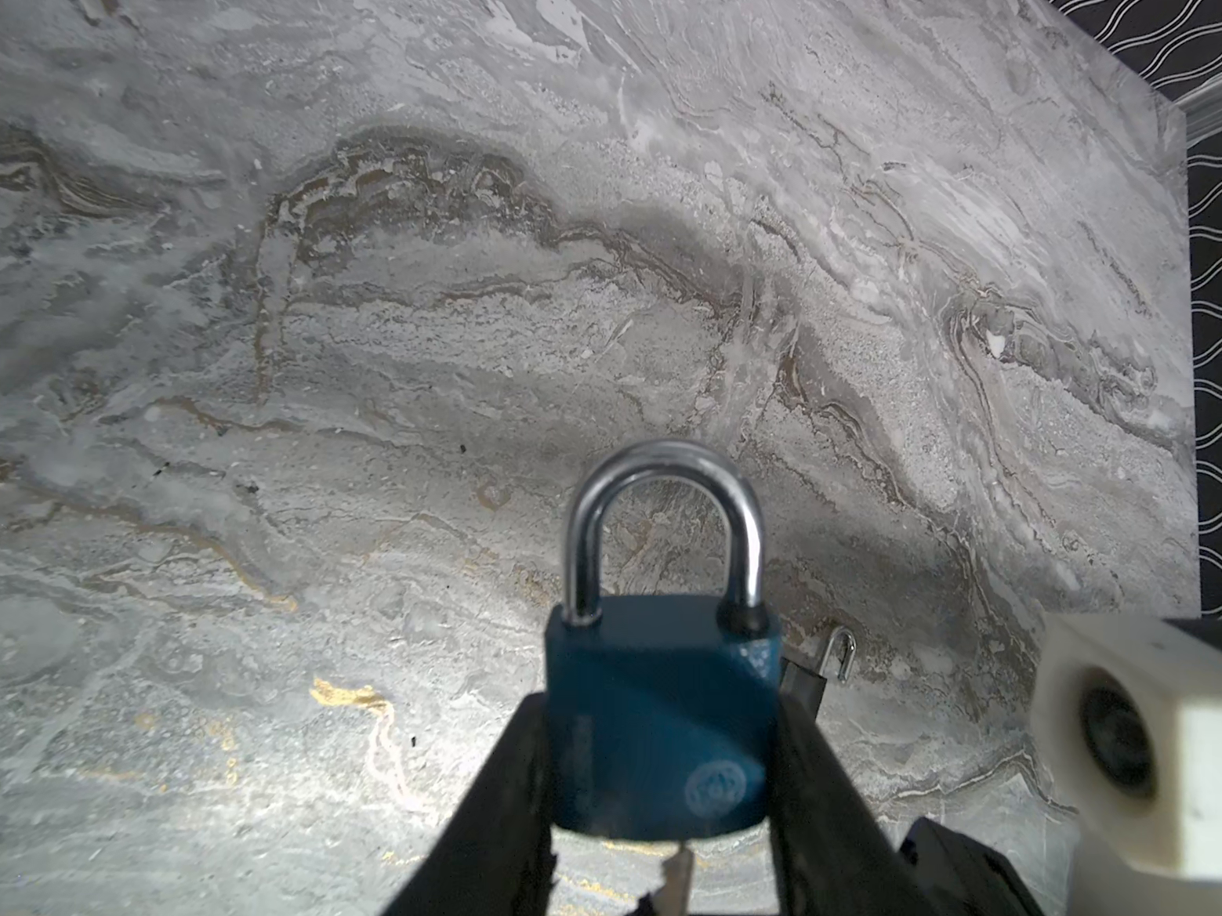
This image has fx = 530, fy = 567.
If a horizontal line sweeps down the photo from its top edge, which would it touch first, the shackle at (654, 459) or the blue padlock at (665, 667)?
A) the shackle
B) the blue padlock
Answer:
A
Reading the picture downward from its upper edge, which comes last, the shackle at (654, 459) or the blue padlock at (665, 667)?
A) the blue padlock
B) the shackle
Answer:
A
Compared with the blue padlock at (665, 667), does the small black padlock at (806, 681) need the focus ring turned more toward infinity?
A) yes
B) no
Answer:
A
